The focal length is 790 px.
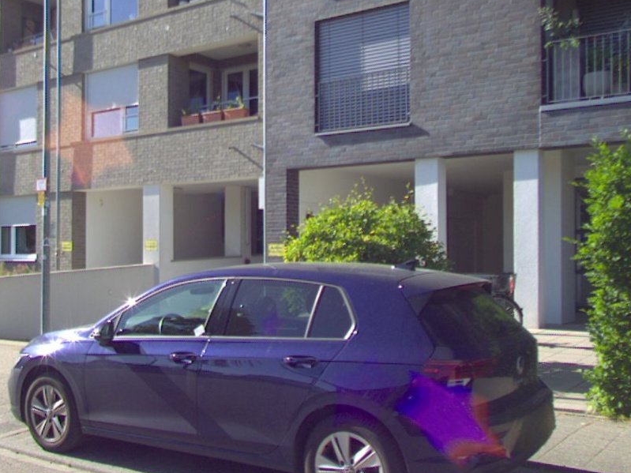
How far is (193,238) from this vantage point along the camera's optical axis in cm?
2489

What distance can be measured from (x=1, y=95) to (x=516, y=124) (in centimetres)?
1490

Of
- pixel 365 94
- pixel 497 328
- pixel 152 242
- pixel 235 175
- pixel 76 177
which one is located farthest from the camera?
pixel 76 177

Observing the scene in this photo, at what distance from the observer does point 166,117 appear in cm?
1875

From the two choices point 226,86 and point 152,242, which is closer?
point 152,242

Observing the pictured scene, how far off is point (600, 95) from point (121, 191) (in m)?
11.0

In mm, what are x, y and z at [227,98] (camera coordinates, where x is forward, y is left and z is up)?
(20613, 2345, 3526)

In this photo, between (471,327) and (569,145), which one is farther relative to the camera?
(569,145)

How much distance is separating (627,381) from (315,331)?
3.87 meters

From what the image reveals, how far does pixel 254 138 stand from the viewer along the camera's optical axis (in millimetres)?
17328

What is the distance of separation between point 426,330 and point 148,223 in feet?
63.2

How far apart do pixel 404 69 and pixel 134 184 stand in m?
7.32

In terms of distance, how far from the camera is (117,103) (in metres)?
19.7

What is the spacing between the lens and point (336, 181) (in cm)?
1839

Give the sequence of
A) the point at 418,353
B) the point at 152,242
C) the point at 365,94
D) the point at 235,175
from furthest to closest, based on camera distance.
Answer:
the point at 152,242, the point at 235,175, the point at 365,94, the point at 418,353

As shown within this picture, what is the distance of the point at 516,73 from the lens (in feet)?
46.8

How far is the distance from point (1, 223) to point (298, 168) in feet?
34.8

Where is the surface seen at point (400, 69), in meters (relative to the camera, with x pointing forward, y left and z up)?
(15.42, -1.51, 3.05)

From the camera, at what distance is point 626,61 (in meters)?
13.6

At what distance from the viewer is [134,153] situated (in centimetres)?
1914

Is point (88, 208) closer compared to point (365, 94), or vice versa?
point (365, 94)

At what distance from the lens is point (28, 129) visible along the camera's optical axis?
21.6 m

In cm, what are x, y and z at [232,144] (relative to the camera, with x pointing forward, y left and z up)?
(1760, 188, 201)
